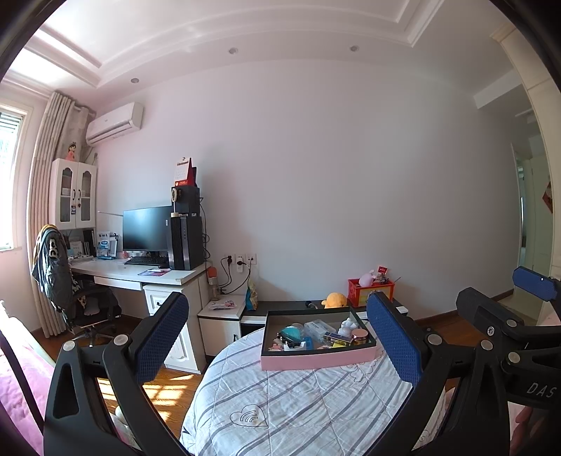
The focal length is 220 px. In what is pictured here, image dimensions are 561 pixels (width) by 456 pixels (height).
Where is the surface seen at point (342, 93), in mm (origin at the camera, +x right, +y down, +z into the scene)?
(600, -1250, 1615)

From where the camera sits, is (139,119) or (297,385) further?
(139,119)

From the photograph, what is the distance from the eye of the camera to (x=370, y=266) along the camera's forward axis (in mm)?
1654

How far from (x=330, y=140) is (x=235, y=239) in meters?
1.12

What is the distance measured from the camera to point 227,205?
1692 millimetres

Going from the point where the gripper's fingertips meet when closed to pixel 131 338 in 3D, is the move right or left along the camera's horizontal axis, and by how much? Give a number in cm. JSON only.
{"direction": "left", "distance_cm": 5.8}

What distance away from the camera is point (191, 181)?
1469mm

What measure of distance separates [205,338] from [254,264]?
69.5cm

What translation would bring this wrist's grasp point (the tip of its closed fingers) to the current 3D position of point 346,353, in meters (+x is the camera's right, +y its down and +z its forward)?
(0.169, 0.256, 0.305)

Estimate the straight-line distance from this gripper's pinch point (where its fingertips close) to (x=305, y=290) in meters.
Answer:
1.63

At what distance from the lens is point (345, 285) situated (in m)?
1.67

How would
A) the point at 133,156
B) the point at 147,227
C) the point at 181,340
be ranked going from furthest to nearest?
the point at 133,156 > the point at 147,227 > the point at 181,340

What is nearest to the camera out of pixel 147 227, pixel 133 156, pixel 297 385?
pixel 297 385

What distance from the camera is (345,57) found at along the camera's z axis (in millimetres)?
1522

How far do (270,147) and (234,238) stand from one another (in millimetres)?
790

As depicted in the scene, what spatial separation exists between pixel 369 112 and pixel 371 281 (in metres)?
1.47

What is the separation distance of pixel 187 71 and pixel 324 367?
2.49 m

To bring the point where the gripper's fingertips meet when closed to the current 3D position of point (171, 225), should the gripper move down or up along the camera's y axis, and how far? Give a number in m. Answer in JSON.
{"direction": "up", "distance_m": 0.072}

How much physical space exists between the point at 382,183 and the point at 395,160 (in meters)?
0.27

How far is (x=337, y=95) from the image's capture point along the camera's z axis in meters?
1.62

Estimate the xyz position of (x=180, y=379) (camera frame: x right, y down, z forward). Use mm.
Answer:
(-661, 1025, 1125)

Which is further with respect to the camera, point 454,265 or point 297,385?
point 454,265

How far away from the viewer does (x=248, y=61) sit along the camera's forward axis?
5.292 feet

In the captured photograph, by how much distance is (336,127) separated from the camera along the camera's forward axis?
163.3 cm

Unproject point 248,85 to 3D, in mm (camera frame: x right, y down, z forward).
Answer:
(-255, -1345, 1652)

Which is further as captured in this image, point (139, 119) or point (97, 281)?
point (139, 119)

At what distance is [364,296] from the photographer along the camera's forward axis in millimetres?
1447
